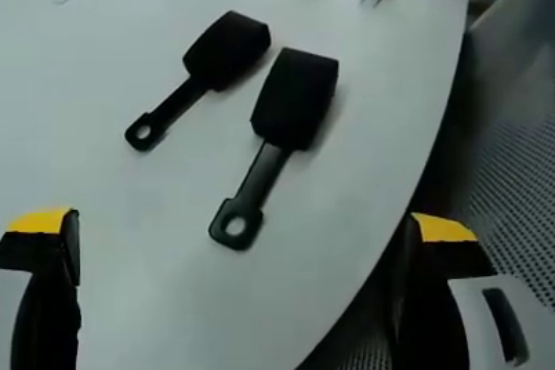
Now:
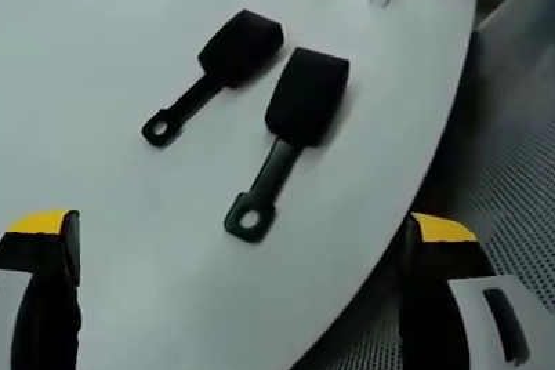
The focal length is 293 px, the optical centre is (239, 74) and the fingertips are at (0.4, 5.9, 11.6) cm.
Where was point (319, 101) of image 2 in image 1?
[307, 104]
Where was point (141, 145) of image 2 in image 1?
[125, 149]
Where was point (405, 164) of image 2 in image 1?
[399, 167]
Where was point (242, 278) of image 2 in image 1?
[229, 286]
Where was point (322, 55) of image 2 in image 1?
[310, 56]
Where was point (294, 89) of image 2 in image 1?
[281, 90]
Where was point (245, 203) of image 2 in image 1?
[230, 210]
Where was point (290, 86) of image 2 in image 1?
[277, 88]
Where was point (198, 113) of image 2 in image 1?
[182, 117]
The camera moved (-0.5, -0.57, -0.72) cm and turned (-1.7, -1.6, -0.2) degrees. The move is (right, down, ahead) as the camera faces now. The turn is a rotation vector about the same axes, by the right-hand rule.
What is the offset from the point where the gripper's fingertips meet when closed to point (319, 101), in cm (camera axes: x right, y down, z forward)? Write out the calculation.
Match in image 1: (307, 104)
Lens distortion: small
Without the rotation = (307, 104) rotated by (1.7, 1.6, 0.2) degrees = (315, 96)
Parallax in y = 96 − 101 = -5 px, too small to triangulate
Depth ≈ 21.3 cm
Right of the camera ≈ 6.0 cm
Down from the camera ≈ 2.1 cm
From the fingertips = (right, down, depth) − fingertips = (6.0, 2.1, 21.3) − (0.4, 5.9, 11.6) = (5.6, -3.8, 9.7) cm
Between the fingers? no
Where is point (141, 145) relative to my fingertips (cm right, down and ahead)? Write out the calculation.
Match in image 1: (125, 149)
Lens distortion: small
Without the rotation = (125, 149) rotated by (1.7, 1.6, 0.2) degrees = (135, 139)
Parallax in x = 135 − 141 = -6 px, too small to triangulate
Depth ≈ 24.6 cm
Right of the camera ≈ -8.8 cm
Down from the camera ≈ 6.3 cm
From the fingertips = (right, down, depth) − fingertips = (-8.8, 6.3, 24.6) − (0.4, 5.9, 11.6) = (-9.2, 0.4, 13.0) cm
Between the fingers? no
